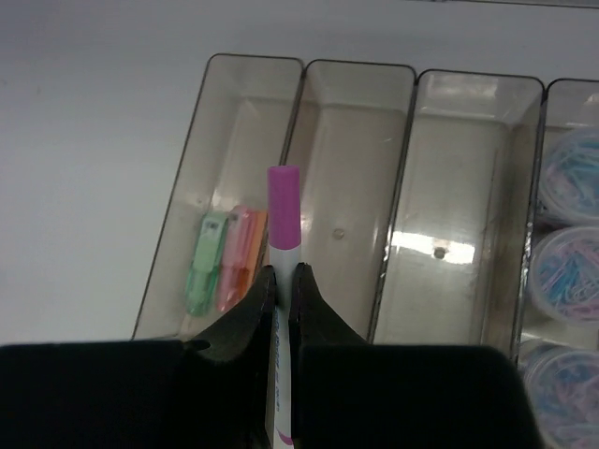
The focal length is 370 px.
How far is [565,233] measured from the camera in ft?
0.709

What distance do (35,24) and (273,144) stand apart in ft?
1.087

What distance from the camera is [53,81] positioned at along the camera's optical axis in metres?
0.390

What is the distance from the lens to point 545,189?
0.731ft

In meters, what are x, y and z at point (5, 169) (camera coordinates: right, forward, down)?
(-0.307, 0.379, -0.060)

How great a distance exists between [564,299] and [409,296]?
95mm

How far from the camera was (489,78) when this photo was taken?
233 millimetres

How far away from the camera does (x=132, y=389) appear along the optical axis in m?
0.031

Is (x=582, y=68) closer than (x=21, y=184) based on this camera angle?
Yes

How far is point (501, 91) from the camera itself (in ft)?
0.791

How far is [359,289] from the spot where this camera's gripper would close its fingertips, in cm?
14.5

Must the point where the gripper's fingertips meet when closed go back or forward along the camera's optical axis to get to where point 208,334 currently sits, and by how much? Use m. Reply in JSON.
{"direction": "back", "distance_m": 0.067}

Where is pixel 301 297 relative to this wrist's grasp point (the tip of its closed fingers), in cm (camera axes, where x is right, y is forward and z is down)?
(0.5, -4.2, 0.1)

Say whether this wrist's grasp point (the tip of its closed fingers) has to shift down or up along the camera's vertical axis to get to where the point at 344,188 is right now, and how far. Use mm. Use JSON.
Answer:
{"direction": "up", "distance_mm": 50}

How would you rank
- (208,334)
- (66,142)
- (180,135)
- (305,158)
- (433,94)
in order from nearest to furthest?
(208,334)
(433,94)
(305,158)
(180,135)
(66,142)

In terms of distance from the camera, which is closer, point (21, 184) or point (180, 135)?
point (180, 135)

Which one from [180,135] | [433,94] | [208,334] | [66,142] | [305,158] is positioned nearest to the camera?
[208,334]

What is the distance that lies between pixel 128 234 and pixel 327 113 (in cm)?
20.7

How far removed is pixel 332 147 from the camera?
0.307 meters

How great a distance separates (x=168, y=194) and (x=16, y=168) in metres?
0.180

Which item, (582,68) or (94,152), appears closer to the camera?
(582,68)

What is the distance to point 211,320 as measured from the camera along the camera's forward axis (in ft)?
0.960

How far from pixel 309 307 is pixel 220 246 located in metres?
0.207

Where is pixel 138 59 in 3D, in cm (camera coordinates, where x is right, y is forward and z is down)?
(-16.4, 37.1, -17.0)

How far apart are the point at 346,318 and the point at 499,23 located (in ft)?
0.895

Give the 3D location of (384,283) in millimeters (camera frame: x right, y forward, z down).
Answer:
(62, 278, 43)

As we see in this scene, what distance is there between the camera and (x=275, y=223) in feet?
0.442
